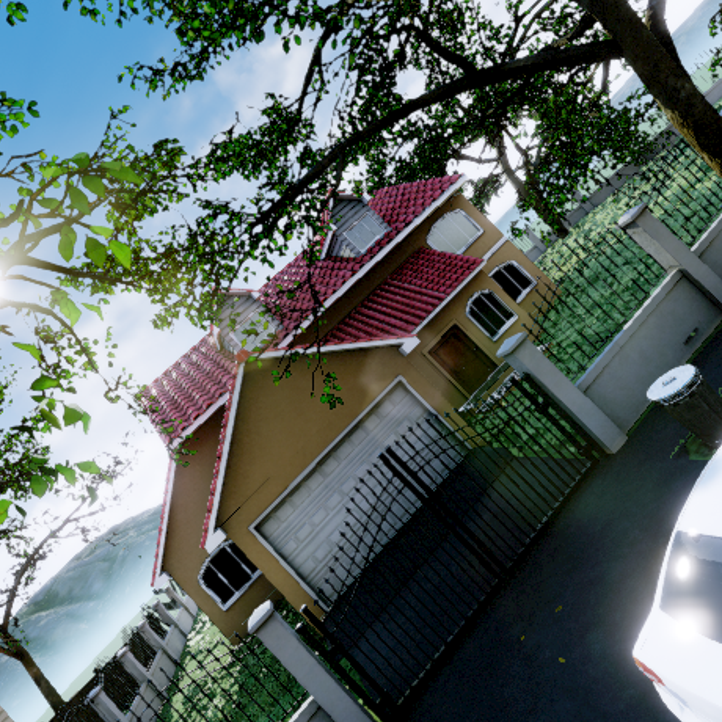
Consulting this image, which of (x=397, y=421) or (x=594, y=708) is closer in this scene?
(x=594, y=708)

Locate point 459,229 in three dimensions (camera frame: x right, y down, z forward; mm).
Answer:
(3900, -5377, 20963)

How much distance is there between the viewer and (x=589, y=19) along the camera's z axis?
7.73 metres

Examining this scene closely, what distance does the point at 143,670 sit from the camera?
18.0 meters

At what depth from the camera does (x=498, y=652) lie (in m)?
6.94

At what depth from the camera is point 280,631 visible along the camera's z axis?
7.02m

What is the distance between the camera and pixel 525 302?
68.5 ft

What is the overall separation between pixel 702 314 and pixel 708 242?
1485mm

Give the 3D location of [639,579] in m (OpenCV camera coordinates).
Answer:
(3.18, 2.53, 6.20)

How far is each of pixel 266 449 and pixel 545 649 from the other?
7128 mm

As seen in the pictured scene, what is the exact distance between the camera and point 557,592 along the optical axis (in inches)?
277

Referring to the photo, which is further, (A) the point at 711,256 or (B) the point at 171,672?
(B) the point at 171,672

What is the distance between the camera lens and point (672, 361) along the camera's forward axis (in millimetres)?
9512

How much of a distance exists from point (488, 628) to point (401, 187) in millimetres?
20090

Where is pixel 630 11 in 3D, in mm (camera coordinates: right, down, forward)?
(3702, -4871, 7310)

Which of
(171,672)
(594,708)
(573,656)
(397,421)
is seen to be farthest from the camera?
(171,672)

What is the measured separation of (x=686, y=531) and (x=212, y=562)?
15264 mm

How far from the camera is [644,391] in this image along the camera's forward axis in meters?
9.27

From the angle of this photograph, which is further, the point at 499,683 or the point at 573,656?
the point at 499,683

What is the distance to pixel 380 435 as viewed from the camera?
12510 mm

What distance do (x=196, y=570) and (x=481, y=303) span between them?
522 inches

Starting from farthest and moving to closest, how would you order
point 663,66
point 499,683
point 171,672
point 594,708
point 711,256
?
point 171,672 > point 711,256 > point 663,66 > point 499,683 > point 594,708

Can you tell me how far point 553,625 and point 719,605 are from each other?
9.82ft
